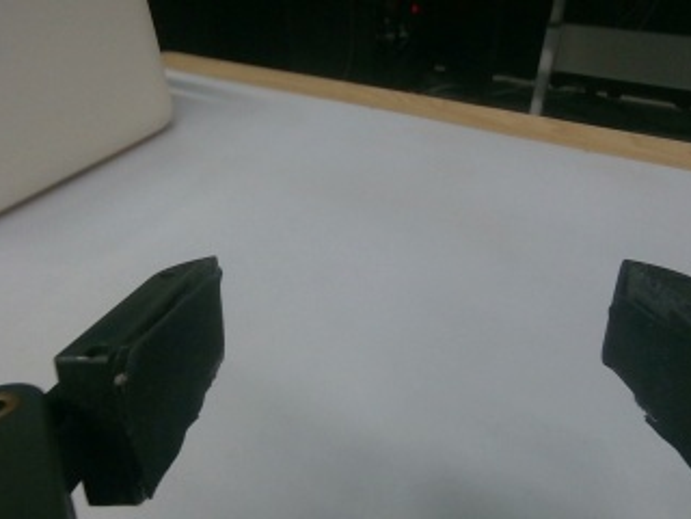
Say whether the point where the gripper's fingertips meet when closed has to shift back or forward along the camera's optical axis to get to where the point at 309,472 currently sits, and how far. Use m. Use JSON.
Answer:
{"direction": "forward", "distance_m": 0.084}

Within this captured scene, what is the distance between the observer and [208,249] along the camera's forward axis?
309 mm

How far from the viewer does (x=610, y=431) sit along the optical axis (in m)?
0.203

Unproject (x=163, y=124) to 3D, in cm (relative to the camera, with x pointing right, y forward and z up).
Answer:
(-16.6, 43.4, 12.3)

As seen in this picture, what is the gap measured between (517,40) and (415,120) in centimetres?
157.1

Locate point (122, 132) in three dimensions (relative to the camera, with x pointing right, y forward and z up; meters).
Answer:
(-0.185, 0.397, 0.105)

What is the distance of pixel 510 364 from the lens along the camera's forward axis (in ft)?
0.760

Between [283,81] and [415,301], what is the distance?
0.420 meters

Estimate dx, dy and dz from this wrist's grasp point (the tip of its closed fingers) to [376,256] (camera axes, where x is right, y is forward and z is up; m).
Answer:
(0.006, 0.186, 0.008)

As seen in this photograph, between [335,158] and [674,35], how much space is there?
1568mm

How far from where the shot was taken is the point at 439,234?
31.1cm

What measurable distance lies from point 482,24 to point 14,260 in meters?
1.672

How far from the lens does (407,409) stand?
0.709 feet

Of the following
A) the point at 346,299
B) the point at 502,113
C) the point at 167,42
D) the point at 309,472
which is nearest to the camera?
the point at 309,472

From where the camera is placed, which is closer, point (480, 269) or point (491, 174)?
point (480, 269)

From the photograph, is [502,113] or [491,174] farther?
[502,113]

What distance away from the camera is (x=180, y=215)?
0.340 m

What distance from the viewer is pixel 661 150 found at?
418 millimetres

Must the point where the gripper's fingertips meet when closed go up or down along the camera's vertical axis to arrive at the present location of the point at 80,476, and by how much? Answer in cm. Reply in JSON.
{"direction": "down", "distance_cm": 2.4}

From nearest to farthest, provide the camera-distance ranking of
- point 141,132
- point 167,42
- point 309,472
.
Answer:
1. point 309,472
2. point 141,132
3. point 167,42

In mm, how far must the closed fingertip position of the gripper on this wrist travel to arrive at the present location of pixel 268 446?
129

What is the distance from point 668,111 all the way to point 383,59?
1156 mm

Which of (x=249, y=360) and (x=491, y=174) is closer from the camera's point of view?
(x=249, y=360)

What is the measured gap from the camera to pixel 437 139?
410 mm

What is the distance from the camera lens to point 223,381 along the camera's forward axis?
23.3 cm

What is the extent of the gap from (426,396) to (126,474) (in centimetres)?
17.2

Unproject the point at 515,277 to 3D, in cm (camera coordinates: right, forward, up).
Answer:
(10.2, 27.8, -1.1)
